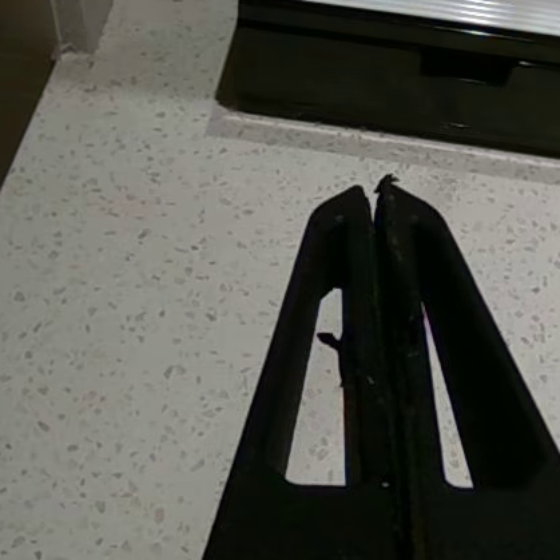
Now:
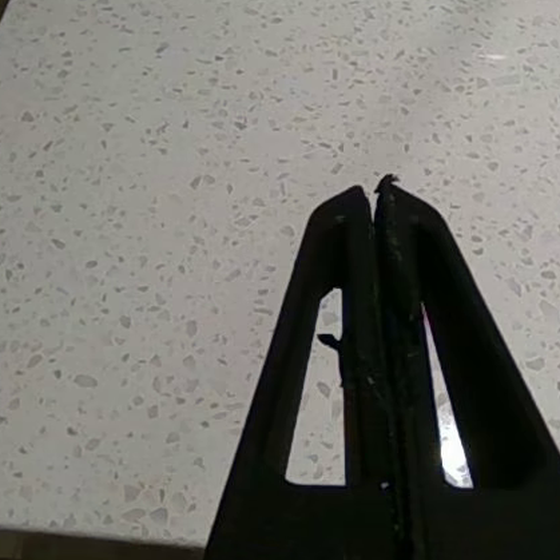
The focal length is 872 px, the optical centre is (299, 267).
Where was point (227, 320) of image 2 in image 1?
[191, 509]
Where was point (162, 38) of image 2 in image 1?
[144, 223]
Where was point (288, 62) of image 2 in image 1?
[256, 254]
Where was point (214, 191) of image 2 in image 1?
[184, 381]
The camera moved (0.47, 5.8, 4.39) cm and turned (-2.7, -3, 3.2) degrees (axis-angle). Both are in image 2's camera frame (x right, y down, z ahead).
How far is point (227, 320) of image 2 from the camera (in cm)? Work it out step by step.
Match in image 1: (191, 509)
Lens distortion: small
Without the rotation = (191, 509) rotated by (2.7, 3, -3.2) degrees = (250, 469)
Parallax in y = 469 - 320 = 149 px
Pixels from centre = 469 - 267 = 202 px
Depth = (focal length × move down - pixels from centre × move ahead) / parallax = (872 × 5.8 - 202 × 4.39) / 149 = (5057.6 - 886.78) / 149 = 4170.82 / 149 = 28.0 cm
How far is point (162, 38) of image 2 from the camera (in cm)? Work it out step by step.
Match in image 1: (144, 223)
Lens distortion: small
Without the rotation = (144, 223) rotated by (2.7, 3, -3.2) degrees = (187, 190)
Parallax in y = 190 - 38 = 152 px
Pixels from centre = 190 - 267 = -77 px
Depth = (focal length × move down - pixels from centre × move ahead) / parallax = (872 × 5.8 - (-77) × 4.39) / 152 = (5057.6 - (-338.03)) / 152 = 5395.63 / 152 = 35.5 cm
